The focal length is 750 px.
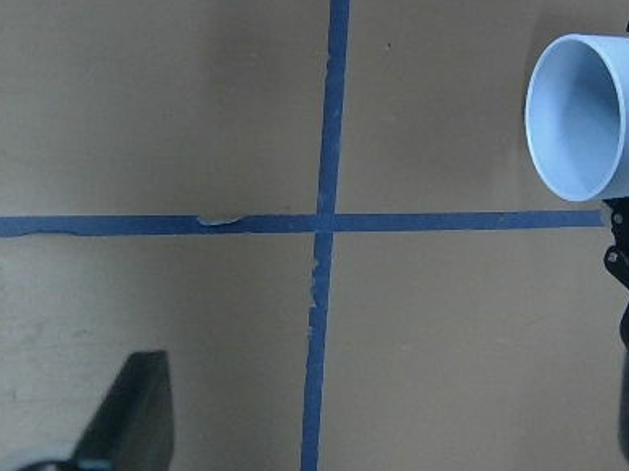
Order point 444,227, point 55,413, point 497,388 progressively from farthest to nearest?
point 497,388 → point 444,227 → point 55,413

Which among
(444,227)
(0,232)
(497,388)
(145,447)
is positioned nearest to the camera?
(145,447)

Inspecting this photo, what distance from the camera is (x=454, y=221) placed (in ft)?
1.27

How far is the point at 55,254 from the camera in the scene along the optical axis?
0.34m

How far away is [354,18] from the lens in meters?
0.34

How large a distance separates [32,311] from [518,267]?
247 mm

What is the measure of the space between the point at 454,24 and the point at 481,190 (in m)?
0.09

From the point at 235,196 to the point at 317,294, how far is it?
0.221 ft

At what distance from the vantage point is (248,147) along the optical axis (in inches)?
13.75

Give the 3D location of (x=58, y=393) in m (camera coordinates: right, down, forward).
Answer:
(-0.120, 0.074, 0.360)

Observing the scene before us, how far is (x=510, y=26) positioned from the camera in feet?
1.20

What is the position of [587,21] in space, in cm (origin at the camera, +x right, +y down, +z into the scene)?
(14.1, -11.0, 37.5)

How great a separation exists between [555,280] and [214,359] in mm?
190

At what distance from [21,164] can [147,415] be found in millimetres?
236

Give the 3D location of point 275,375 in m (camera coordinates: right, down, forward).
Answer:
(-0.020, 0.071, 0.386)

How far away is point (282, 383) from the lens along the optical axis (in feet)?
1.27

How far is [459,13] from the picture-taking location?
356mm

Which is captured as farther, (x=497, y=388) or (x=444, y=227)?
(x=497, y=388)

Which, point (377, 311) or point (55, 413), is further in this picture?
point (377, 311)

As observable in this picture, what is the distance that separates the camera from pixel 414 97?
1.190ft

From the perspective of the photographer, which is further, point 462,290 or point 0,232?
point 462,290

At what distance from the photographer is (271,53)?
33.9 centimetres

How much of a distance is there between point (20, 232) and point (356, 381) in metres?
0.18
